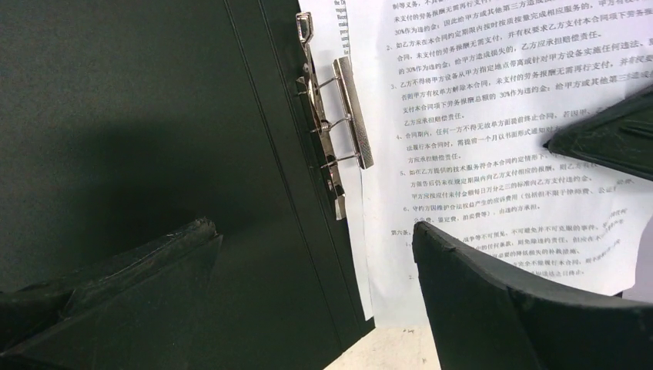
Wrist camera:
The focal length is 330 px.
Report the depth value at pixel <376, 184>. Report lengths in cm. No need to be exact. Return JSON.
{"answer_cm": 24}
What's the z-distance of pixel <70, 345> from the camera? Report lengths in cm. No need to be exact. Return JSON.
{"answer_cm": 7}
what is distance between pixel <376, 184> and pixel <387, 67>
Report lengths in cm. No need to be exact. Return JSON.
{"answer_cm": 8}
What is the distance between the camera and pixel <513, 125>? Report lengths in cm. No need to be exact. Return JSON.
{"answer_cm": 22}
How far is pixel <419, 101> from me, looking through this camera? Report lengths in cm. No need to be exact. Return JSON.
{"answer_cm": 22}
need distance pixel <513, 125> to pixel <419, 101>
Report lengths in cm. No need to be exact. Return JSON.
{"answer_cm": 6}
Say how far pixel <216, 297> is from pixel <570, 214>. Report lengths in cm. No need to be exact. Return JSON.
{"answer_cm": 24}
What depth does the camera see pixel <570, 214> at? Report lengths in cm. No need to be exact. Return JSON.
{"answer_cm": 23}
